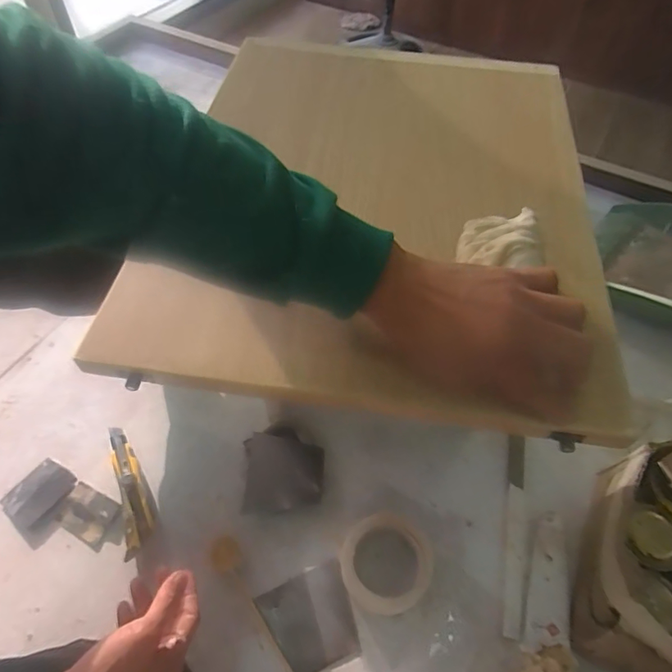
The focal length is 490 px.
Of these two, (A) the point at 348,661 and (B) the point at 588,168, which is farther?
(B) the point at 588,168

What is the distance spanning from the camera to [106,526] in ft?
2.061

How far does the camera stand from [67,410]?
0.727m

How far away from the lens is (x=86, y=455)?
2.238ft

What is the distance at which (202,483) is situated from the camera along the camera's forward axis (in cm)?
66.8

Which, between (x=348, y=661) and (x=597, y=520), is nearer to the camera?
(x=348, y=661)

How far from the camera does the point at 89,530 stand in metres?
0.623

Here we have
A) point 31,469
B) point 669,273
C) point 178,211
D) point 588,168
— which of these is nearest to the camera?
point 178,211

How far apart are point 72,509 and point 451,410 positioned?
21.12 inches

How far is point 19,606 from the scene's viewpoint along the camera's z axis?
0.579 meters

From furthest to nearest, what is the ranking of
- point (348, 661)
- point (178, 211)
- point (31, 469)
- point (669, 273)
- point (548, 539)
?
point (669, 273) → point (31, 469) → point (548, 539) → point (348, 661) → point (178, 211)

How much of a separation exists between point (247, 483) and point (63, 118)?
0.518m

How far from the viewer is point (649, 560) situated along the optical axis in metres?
0.545

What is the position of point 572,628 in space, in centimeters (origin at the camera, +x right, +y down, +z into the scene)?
(26.7, 33.0, 55.8)

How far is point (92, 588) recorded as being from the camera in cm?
59.0

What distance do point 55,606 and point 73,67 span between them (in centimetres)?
59.5

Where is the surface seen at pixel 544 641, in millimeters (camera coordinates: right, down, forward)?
(235, 344, 557)

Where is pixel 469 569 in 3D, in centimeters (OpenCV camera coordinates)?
(16.6, 29.2, 61.8)

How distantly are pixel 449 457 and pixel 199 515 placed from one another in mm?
349

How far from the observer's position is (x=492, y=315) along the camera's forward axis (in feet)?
0.981

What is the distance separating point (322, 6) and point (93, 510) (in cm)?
259.9

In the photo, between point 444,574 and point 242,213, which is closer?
point 242,213

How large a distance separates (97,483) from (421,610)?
0.443 metres
